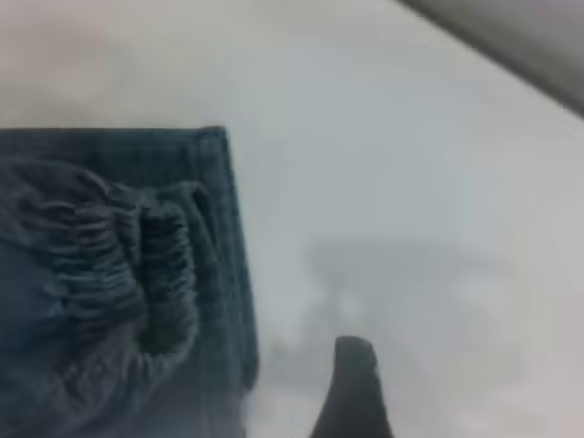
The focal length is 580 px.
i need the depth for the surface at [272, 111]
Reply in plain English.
The camera is 31.2 centimetres from the surface at [272, 111].

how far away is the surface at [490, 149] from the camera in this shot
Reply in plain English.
Around 31.6 centimetres.

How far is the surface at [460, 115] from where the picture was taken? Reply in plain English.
31.6 centimetres.

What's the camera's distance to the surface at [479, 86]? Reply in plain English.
The camera is 31.4 centimetres from the surface at [479, 86].

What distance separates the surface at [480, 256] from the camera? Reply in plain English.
The depth is 32.1 centimetres.

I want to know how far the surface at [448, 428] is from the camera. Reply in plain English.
Around 32.3 centimetres.

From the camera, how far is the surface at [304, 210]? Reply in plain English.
About 31.8 centimetres from the camera.

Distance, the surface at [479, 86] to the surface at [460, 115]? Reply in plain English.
My estimate is 1.8 centimetres.

